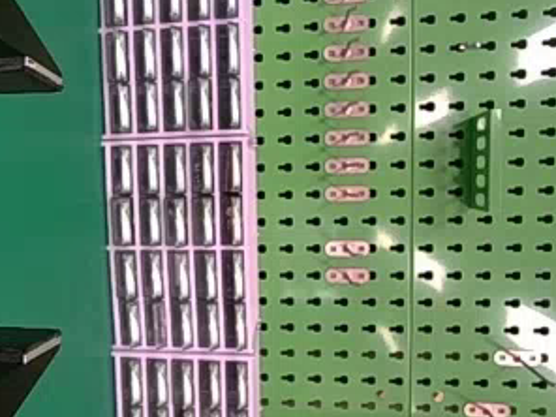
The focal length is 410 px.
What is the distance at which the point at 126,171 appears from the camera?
59.9 cm

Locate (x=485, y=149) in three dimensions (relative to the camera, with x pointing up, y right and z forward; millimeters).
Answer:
(96, 335, 686)

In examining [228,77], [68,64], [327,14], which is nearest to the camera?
[68,64]

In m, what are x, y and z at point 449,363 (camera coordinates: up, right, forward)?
(-0.281, 0.308, 0.756)

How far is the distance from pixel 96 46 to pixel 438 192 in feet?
2.009

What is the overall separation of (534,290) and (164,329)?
0.636 meters

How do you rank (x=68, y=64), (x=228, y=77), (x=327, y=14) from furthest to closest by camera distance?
1. (x=327, y=14)
2. (x=228, y=77)
3. (x=68, y=64)

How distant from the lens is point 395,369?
761 millimetres

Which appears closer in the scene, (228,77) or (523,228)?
(228,77)

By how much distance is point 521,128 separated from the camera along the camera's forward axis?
726 millimetres

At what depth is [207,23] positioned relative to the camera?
584 millimetres

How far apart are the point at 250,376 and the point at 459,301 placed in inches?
15.81

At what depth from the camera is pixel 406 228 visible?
2.441 feet

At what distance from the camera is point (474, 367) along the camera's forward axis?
754 mm

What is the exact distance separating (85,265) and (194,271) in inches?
6.14

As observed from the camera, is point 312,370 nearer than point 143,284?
No

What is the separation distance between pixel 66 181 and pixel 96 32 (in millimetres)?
243

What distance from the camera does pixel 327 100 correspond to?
73.5 centimetres

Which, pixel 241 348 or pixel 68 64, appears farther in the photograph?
pixel 241 348

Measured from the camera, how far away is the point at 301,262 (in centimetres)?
75.4

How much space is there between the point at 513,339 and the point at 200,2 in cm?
76.8

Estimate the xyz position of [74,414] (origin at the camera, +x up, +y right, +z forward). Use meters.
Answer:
(-0.271, -0.268, 0.507)

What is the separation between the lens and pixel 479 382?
759mm
